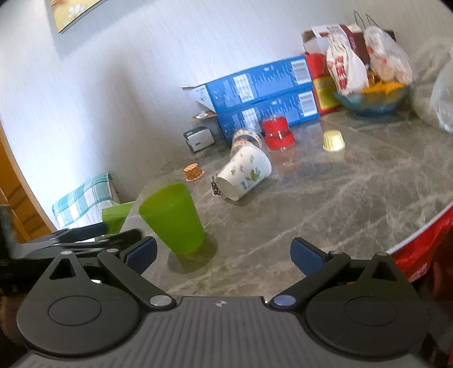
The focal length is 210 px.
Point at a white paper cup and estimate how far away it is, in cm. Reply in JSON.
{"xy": [249, 166], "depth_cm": 34.8}
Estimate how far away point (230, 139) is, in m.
0.640
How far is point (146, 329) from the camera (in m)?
0.042
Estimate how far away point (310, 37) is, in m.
0.679
